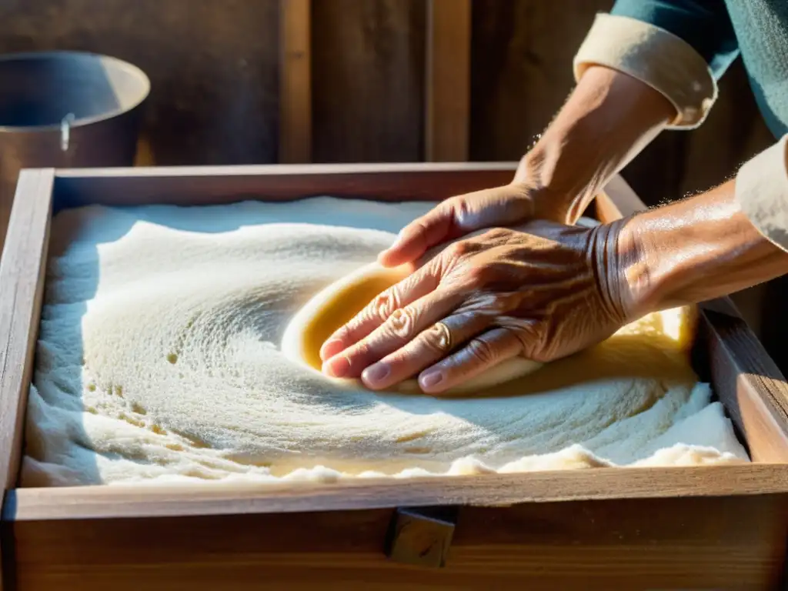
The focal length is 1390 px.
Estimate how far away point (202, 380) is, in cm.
85.5
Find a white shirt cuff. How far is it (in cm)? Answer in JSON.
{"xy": [651, 64], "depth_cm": 101.7}
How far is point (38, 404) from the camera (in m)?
0.81
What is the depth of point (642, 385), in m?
0.87
